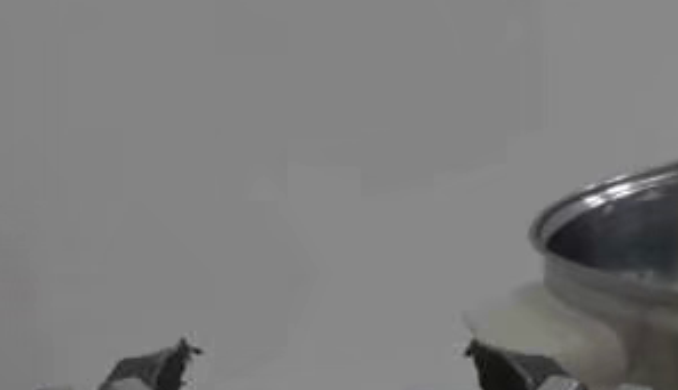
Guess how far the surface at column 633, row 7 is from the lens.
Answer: 65.2 cm.
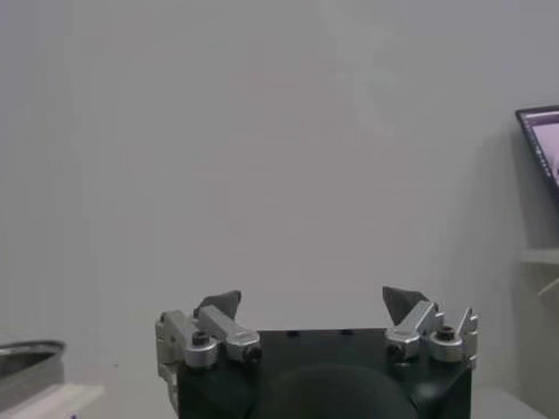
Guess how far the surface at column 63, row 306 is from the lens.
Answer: 65.2 cm.
